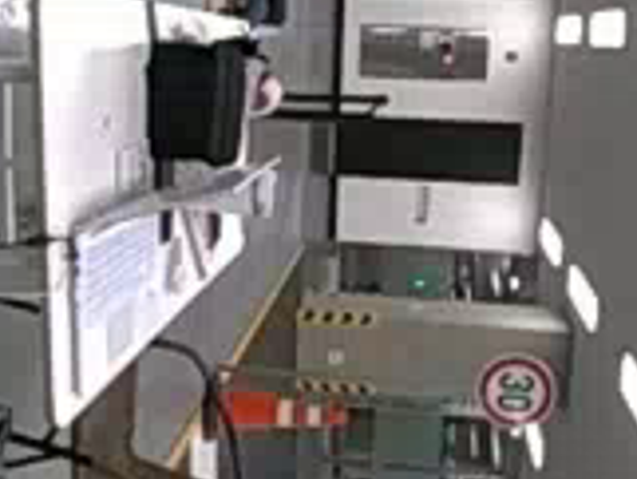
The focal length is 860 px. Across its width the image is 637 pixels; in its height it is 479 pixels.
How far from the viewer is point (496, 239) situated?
1035.7cm

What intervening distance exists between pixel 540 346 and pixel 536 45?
12.528 ft

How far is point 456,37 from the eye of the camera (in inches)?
399.07

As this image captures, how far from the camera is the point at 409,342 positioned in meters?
8.317

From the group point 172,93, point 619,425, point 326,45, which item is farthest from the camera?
point 326,45

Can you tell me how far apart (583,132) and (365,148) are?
303.6cm

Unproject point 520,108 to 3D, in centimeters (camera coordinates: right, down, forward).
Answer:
(240.1, -156.5, 1014.7)

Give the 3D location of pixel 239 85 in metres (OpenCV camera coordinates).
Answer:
(-0.136, -0.268, 1.469)

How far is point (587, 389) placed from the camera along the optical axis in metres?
7.295

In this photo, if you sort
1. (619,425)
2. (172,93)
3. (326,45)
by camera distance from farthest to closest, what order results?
(326,45) → (619,425) → (172,93)

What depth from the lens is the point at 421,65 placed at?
33.644 feet

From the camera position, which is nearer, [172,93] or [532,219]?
[172,93]

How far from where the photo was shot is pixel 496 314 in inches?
332.62

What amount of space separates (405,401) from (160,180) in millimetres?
7544

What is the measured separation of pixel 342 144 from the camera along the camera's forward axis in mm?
10509

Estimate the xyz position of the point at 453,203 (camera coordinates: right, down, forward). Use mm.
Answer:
(1628, -442, 10388)

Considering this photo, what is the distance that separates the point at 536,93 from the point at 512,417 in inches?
233.06

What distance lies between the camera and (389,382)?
836.3cm

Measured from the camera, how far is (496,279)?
409.36 inches

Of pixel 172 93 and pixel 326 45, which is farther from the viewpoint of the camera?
pixel 326 45

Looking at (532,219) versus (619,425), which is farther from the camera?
(532,219)

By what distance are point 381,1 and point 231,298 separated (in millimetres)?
5329

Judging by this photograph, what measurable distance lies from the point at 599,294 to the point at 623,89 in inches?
66.63
